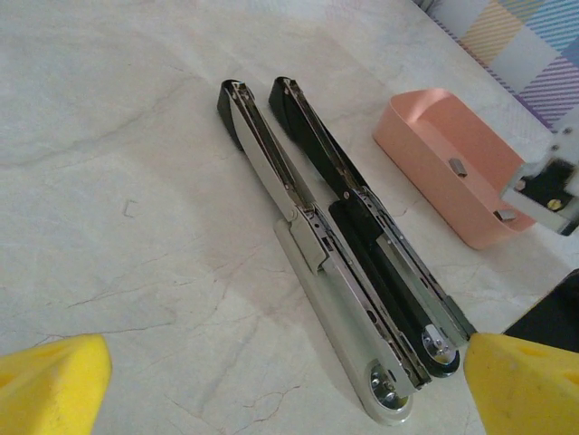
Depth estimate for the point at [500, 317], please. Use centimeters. Around 30 centimeters.
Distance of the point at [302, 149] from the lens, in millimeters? Around 335 millimeters.
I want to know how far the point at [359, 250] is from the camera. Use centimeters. Around 28 centimeters.
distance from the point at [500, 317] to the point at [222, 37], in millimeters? Around 398 millimeters.
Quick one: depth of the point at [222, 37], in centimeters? Around 40 centimeters.
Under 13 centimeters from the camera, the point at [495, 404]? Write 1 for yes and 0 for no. 1
